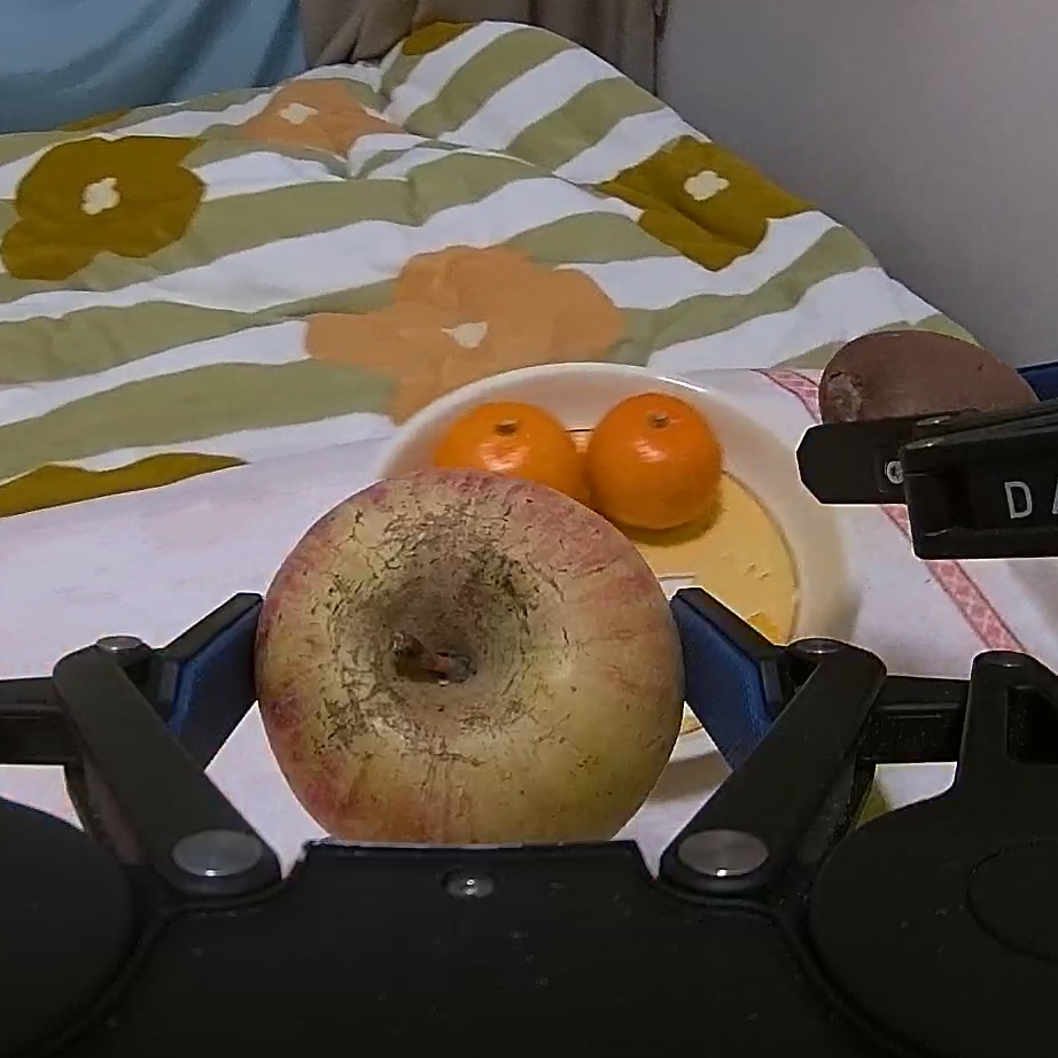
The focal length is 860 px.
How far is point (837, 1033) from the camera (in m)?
0.040
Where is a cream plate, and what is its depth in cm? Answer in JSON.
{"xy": [793, 581], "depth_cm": 33.1}
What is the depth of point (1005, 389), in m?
0.178
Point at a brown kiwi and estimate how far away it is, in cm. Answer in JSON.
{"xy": [888, 374], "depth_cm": 18.6}
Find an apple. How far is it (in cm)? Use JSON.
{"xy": [468, 654], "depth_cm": 12.2}
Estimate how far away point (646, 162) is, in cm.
99.7
